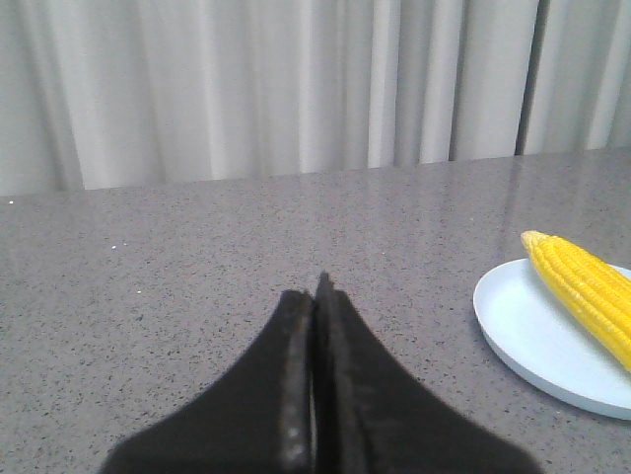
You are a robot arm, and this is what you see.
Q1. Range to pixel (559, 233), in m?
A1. 0.544 meters or so.

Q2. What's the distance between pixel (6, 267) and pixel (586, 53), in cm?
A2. I get 83.6 centimeters.

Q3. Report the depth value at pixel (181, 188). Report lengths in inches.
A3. Roughly 27.4 inches from the viewpoint.

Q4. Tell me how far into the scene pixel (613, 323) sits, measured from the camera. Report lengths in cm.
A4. The camera is 34.6 centimeters from pixel (613, 323).

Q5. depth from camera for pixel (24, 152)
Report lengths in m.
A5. 0.667 meters, roughly.

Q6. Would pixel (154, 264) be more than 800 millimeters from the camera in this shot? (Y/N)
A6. N

